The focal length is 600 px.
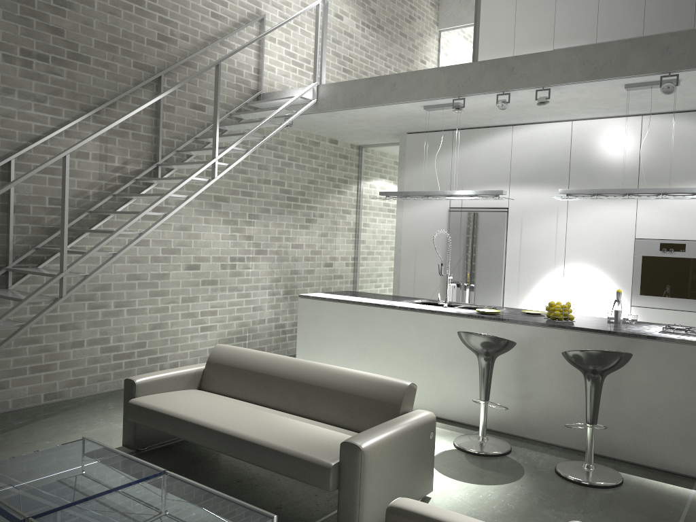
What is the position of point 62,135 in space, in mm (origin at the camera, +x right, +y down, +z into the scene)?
(-2545, -1119, 5379)

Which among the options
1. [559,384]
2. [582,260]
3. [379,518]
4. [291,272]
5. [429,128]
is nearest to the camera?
[379,518]

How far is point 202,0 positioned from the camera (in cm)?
655

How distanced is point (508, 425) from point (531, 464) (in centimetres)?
65

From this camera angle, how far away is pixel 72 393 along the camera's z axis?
18.3ft

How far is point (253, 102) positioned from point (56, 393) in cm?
373

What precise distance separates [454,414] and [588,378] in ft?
4.88

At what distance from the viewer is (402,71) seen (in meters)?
9.90

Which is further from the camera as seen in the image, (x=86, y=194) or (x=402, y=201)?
(x=402, y=201)

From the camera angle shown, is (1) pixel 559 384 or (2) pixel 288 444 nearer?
(2) pixel 288 444

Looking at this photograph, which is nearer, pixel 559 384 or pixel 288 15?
pixel 559 384

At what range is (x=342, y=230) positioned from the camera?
29.0 feet

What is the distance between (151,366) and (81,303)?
1.05 meters

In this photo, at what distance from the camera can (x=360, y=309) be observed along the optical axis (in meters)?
5.94

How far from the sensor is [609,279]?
6.37m

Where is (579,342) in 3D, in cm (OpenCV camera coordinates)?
(181, 64, 472)

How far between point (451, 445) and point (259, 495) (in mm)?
1725

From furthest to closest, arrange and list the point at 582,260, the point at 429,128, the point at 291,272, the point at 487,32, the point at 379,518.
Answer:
the point at 487,32 > the point at 291,272 > the point at 429,128 > the point at 582,260 > the point at 379,518

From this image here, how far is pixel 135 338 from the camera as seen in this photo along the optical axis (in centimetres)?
610

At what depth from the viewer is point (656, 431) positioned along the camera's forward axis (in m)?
4.40

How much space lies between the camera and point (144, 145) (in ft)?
19.9

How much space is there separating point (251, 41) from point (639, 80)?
3.55 metres

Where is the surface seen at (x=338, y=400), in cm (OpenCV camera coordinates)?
(-6, 92, 395)
